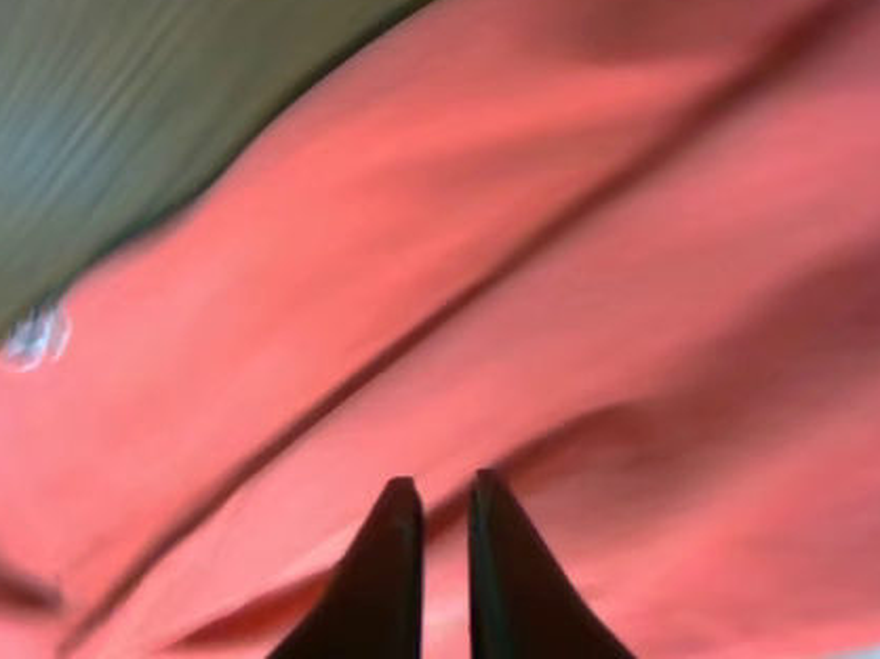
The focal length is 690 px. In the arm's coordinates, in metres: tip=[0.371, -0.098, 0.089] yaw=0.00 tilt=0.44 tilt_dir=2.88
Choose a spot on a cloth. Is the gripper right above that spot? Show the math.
Cloth: pixel (660, 247)
Where the gripper would land: (599, 302)
Gap right in the picture ≈ 0.014 m
Gap up in the picture ≈ 0.017 m
Picture right, in the arm's axes = (cos(yaw), sin(yaw)) = (cos(0.00), sin(0.00)) = (1.000, 0.000)
Picture up, in the arm's axes = (-sin(yaw), cos(yaw)) = (0.000, 1.000)
Move = gap right · picture right + gap up · picture up = 0.014 · (1.000, 0.000) + 0.017 · (0.000, 1.000) = (0.014, 0.017) m
Target = tip + move = (0.371, -0.098) + (0.014, 0.017) = (0.385, -0.081) m
Distance to move = √(0.014² + 0.017²) = 0.022 m
Lined up (within 0.02 m)? 0.022 ≥ 0.02, so no
